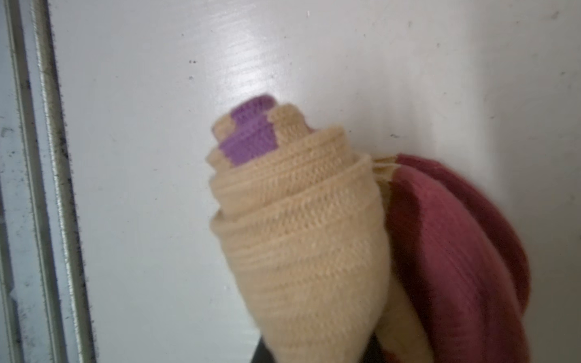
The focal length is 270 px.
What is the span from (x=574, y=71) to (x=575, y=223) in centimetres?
5.0

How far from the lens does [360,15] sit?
102mm

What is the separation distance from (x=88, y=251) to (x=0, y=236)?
0.06m

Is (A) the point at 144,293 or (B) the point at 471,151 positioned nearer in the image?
(B) the point at 471,151

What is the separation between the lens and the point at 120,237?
0.15 metres

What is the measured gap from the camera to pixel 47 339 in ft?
0.54

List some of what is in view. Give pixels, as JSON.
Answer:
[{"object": "rolled beige sock", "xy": [295, 256]}]

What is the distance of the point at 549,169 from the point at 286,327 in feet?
0.34

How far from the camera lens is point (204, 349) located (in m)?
0.14

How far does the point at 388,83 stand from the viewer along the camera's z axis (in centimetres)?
10.1

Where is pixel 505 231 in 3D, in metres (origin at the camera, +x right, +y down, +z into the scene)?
(0.075, 0.016, 0.090)

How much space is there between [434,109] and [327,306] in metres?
0.08

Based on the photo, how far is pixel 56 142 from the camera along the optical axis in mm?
152

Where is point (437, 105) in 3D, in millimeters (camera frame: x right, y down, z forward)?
(56, -27, 97)

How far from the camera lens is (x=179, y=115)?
13.0 cm

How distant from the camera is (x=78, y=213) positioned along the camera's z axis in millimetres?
153

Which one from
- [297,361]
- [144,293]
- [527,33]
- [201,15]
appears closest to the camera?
[297,361]

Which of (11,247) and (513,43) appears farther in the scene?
(11,247)
